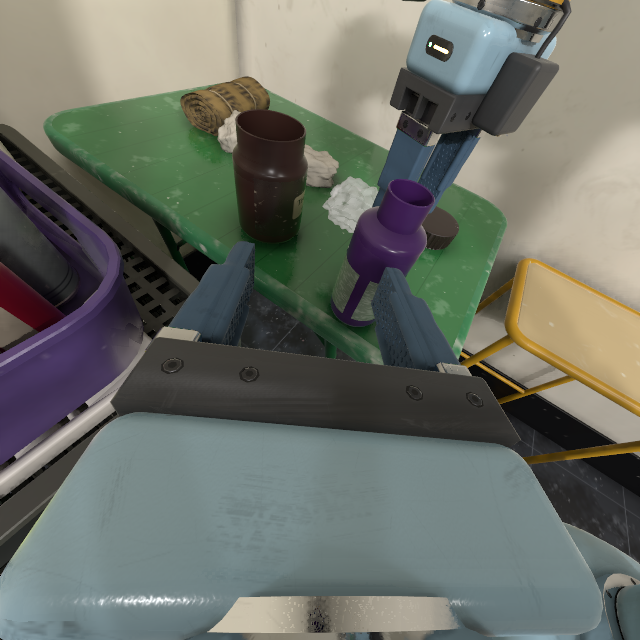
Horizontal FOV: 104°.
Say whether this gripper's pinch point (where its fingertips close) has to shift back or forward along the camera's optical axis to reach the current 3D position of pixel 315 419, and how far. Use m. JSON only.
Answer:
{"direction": "back", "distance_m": 0.096}

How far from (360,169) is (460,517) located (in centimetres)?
46.1

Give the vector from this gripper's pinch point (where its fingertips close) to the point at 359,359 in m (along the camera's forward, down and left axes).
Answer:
(0.087, 0.064, -0.039)

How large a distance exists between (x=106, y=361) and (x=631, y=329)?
782mm

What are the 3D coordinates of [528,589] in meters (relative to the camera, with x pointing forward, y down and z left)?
(0.040, 0.043, -0.034)

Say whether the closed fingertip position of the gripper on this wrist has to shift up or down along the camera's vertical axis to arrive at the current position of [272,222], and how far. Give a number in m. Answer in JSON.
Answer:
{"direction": "up", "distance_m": 0.071}

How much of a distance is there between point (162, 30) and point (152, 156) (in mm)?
372

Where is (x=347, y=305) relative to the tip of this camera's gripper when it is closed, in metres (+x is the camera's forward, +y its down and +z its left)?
(0.062, 0.014, -0.025)

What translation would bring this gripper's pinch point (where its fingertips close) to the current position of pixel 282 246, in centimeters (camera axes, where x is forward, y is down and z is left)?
(12.7, -5.5, 4.1)

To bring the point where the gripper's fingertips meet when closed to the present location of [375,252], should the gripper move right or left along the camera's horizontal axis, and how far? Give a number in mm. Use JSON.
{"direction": "right", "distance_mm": 37}

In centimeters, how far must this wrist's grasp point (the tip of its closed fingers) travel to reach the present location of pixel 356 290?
5.3

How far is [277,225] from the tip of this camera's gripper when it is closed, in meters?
0.131

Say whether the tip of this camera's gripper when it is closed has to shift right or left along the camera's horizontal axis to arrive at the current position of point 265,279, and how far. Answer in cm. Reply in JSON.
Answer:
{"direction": "left", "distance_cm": 5.3}

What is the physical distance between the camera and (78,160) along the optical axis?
1.019 ft

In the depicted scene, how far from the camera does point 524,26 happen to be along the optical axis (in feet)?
0.448

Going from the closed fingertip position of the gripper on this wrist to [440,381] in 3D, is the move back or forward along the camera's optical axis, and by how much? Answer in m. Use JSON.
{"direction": "back", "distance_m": 0.080}

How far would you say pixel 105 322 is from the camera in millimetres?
157

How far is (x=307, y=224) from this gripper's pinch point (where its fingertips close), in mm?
181

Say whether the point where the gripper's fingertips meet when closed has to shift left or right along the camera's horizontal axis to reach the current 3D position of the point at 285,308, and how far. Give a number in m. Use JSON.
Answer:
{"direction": "left", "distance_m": 0.034}

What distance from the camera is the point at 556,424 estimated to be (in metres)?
0.805
